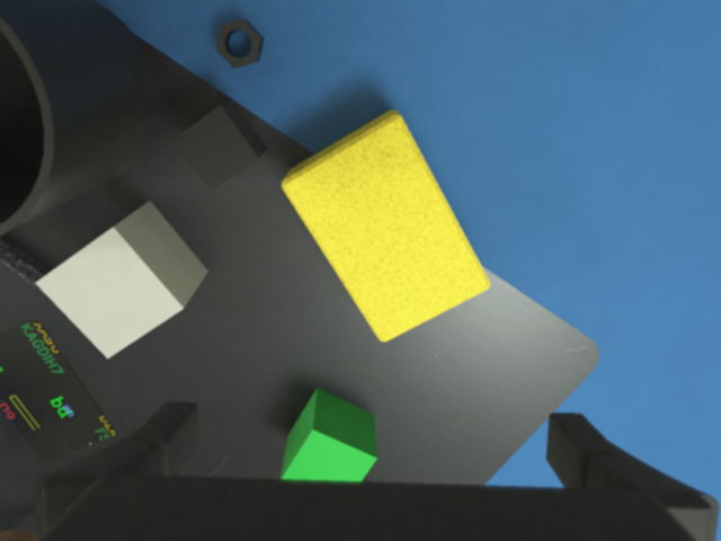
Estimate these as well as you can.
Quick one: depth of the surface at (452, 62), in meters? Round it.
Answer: Its depth is about 0.27 m.
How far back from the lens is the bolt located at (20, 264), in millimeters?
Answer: The camera is 297 mm from the bolt located at (20, 264).
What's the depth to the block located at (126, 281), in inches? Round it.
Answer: 10 in.
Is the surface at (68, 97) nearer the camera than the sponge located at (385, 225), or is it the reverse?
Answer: The surface at (68, 97) is nearer the lens.
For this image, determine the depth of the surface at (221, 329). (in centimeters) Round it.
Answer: The depth is 32 cm.
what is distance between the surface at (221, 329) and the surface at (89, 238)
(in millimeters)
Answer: Around 87 mm, point to point.
